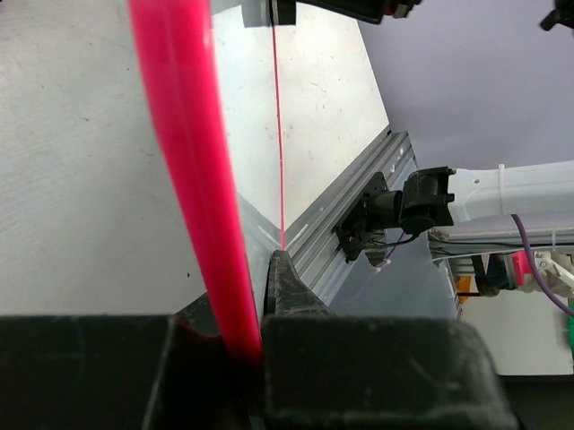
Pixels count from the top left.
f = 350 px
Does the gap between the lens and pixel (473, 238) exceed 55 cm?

yes

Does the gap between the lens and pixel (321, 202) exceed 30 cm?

yes

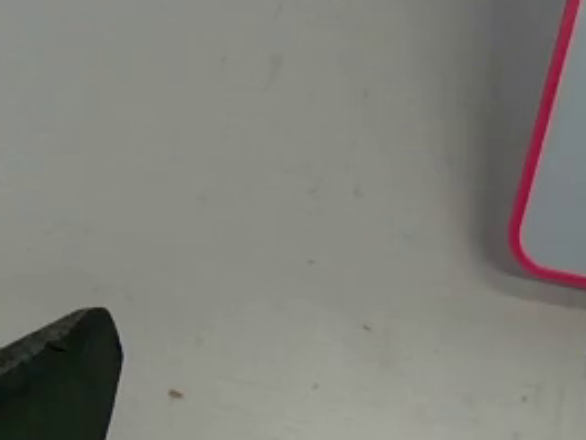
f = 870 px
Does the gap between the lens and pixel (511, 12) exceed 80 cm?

no

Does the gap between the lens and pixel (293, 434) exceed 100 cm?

no

